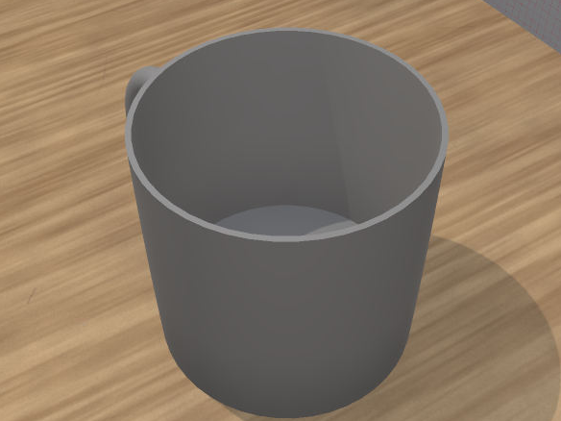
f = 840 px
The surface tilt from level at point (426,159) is 90 deg.
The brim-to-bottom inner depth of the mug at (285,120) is 8.5 cm.
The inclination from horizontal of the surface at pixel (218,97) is 90 deg.
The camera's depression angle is 47 deg.
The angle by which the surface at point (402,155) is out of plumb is 1 deg.
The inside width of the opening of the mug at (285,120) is 9.3 cm.
